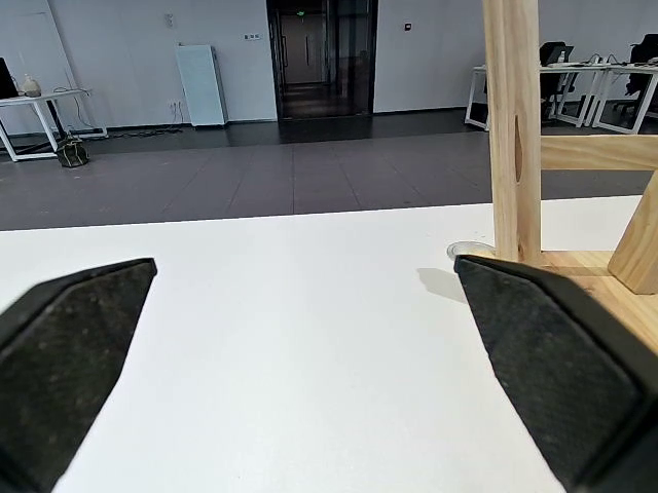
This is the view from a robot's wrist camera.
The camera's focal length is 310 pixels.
> Estimate the distance between the camera and point 220,411. Use a full sentence.
The camera is separated from point 220,411 by 21.7 cm.
> what depth is point 166,448 at
Use a full sentence.
The camera is separated from point 166,448 by 19.6 cm.
> Camera-to-point 351,369 range? Use a full sentence.
Measured from the camera, point 351,369 is 24.2 cm away.
